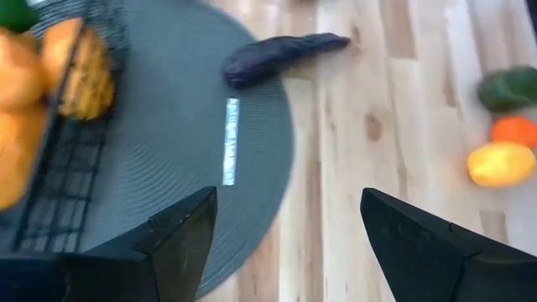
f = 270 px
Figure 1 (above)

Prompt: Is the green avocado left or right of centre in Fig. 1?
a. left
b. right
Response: b

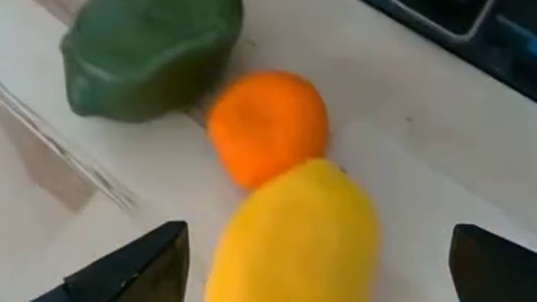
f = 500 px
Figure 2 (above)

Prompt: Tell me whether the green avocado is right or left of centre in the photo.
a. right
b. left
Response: b

